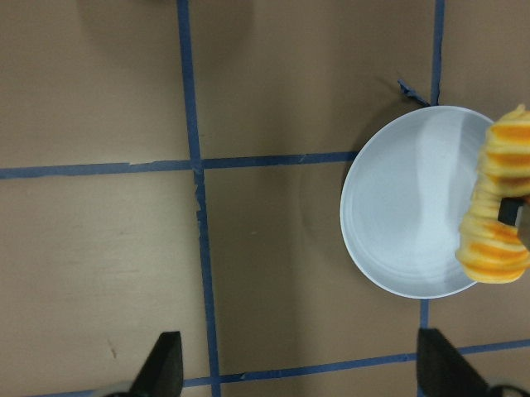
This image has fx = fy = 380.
[request] can u tell if the bread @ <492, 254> is left or right of gripper
Use a full sentence.
[reply] From the hand's current position, the bread is to the right.
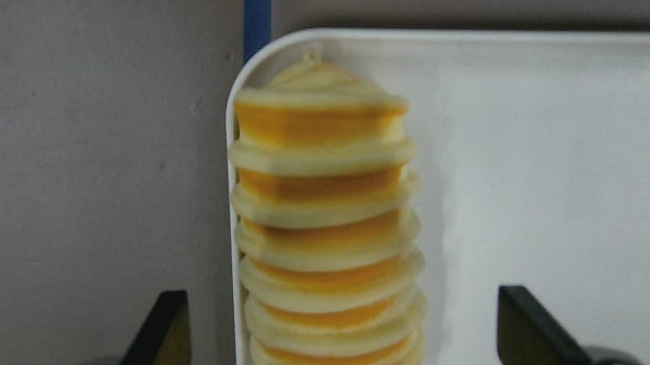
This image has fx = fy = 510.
[request] can u tell if the plate @ <526, 122> is left or right of gripper
Use a full sentence.
[reply] From the hand's current position, the plate @ <526, 122> is to the right.
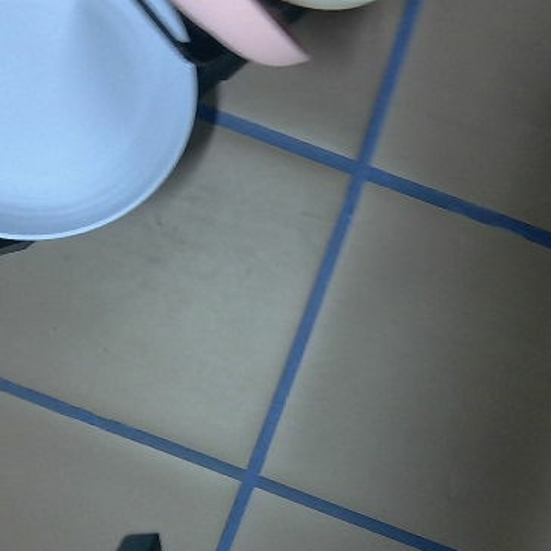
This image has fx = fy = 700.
[request] can u tell if the plate @ <17, 97> is left or right of gripper
Use a full sentence.
[reply] From the hand's current position, the plate @ <17, 97> is to the left.
